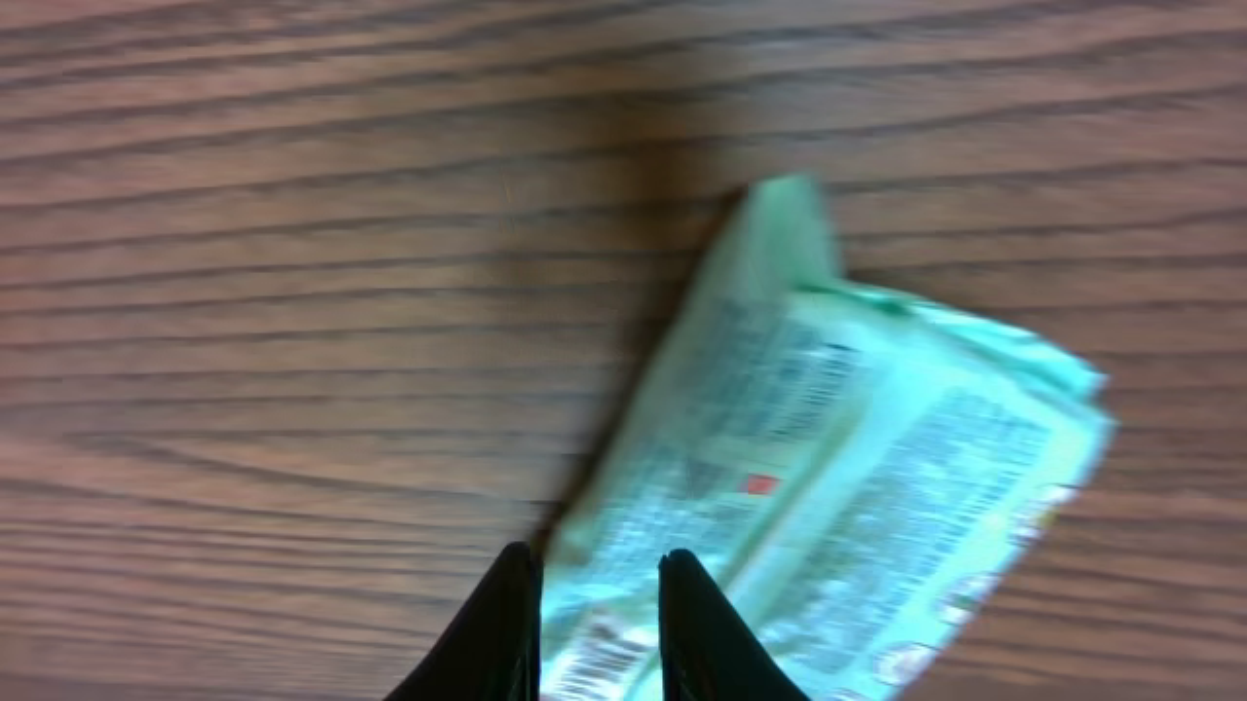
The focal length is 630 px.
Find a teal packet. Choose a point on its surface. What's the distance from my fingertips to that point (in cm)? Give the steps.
Where the fingertips would meet: pixel (616, 579), depth ≈ 9.5 cm
Teal packet: pixel (860, 444), depth ≈ 9.8 cm
Ahead = object depth - fingertip depth = 9.8 - 9.5 = 0.3 cm
Right of the fingertips ≈ 3.8 cm
Down from the fingertips ≈ -2.0 cm
Total distance = √(ahead² + right² + down²) = √(0.3² + 3.8² + (-2.0)²) = 4.3 cm
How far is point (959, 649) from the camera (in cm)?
14.9
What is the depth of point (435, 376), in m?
0.131
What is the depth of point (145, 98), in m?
0.114
